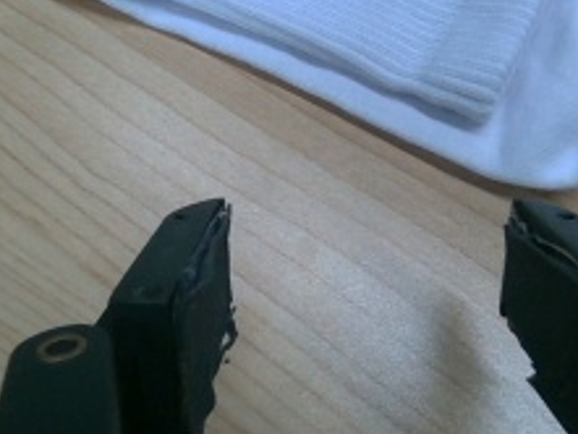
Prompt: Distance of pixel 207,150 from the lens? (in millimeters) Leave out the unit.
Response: 149

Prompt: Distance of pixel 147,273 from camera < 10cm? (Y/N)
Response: Y

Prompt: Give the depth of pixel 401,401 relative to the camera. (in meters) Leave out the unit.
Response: 0.122

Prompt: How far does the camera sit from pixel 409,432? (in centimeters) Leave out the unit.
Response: 12.0

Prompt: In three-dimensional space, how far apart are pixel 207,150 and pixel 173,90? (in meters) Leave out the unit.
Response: 0.022

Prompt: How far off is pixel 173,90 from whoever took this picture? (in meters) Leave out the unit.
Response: 0.157

